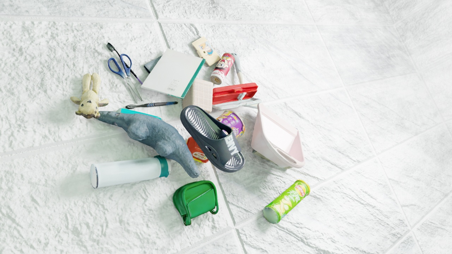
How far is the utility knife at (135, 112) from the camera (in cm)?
103.1
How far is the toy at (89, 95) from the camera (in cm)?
93.7
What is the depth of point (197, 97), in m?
1.087
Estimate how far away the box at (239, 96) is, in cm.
121.3
